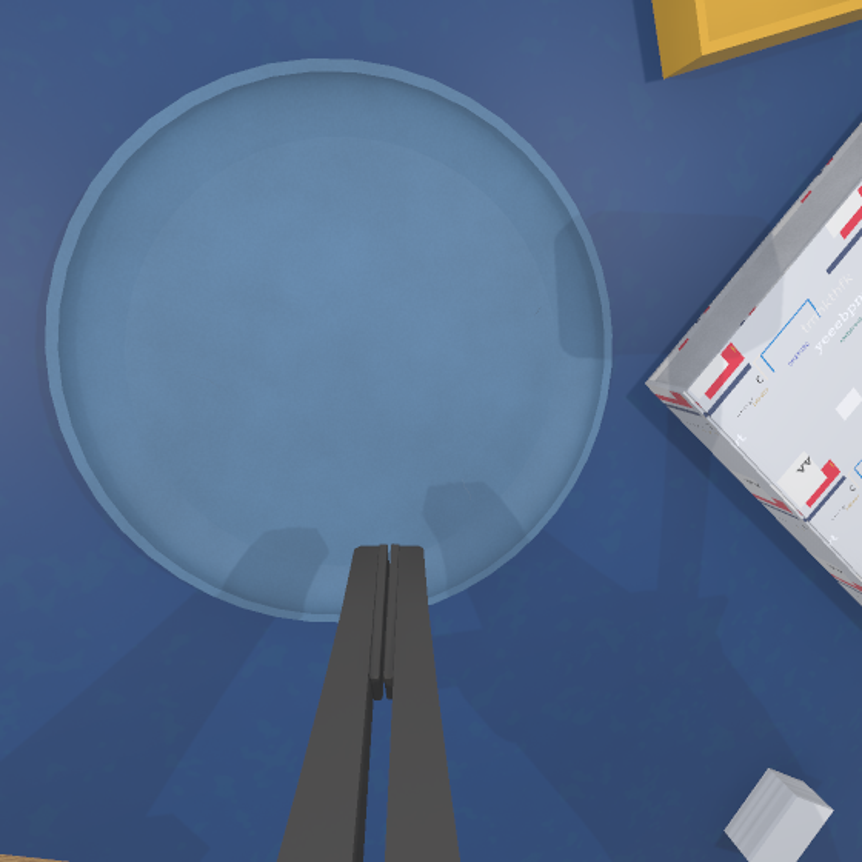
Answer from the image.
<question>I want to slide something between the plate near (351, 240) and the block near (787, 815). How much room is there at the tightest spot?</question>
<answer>213 mm</answer>
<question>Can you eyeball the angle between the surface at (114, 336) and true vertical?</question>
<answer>68 degrees</answer>
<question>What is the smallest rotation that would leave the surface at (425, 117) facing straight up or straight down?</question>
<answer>33 degrees</answer>
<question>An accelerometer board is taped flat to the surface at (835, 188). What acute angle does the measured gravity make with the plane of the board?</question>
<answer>0 degrees</answer>
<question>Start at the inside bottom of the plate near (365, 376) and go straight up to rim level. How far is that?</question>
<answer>10 mm</answer>
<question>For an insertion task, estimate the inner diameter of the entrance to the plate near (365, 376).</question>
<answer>162 mm</answer>
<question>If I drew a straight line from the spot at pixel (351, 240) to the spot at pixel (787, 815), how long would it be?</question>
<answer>334 mm</answer>
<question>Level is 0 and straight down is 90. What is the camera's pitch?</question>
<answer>70 degrees</answer>
